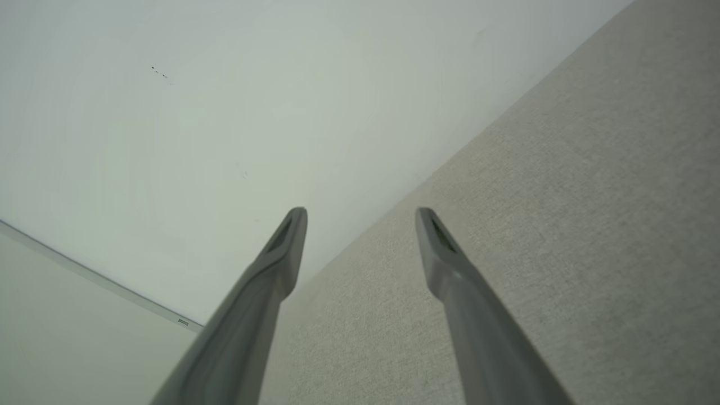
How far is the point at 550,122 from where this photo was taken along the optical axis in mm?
290

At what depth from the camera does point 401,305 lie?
0.29 metres

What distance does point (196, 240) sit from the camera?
2.624 feet

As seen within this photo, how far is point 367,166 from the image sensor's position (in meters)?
0.63

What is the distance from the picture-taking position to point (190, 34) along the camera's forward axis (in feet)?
1.71

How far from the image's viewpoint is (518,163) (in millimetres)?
288

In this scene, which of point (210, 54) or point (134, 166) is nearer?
point (210, 54)

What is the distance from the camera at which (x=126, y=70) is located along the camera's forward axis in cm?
56.7

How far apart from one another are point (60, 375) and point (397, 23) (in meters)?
1.21

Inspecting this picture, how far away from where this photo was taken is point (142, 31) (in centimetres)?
52.5

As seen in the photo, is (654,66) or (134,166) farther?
(134,166)

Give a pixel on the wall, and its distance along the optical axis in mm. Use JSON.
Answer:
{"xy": [225, 84], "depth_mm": 564}

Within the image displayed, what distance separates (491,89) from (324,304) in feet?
1.62

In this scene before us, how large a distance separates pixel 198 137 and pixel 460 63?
0.58m

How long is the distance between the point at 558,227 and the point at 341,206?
20.37 inches

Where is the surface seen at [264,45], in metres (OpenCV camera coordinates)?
(-0.180, -0.295, 0.520)

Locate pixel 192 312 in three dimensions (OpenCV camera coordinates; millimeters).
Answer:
(-609, 413, 986)

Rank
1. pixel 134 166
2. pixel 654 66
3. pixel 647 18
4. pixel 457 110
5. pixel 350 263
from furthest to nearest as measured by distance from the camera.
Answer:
pixel 134 166 → pixel 457 110 → pixel 350 263 → pixel 647 18 → pixel 654 66
